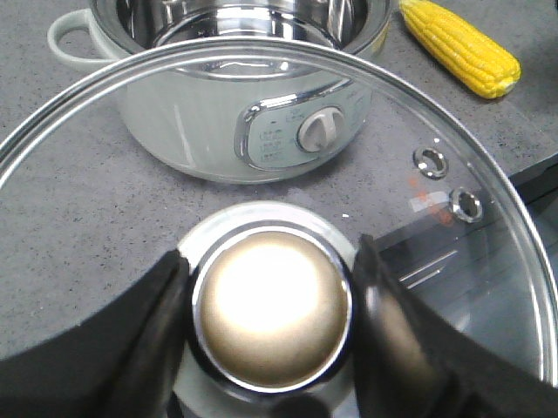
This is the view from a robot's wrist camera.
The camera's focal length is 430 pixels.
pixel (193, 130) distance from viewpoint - 0.320 m
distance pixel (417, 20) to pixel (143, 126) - 0.357 m
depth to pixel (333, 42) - 0.440 m
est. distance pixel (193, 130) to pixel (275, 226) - 0.223 m
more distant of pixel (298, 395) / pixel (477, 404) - pixel (298, 395)
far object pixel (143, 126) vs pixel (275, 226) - pixel (143, 126)
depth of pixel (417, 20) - 0.517 m
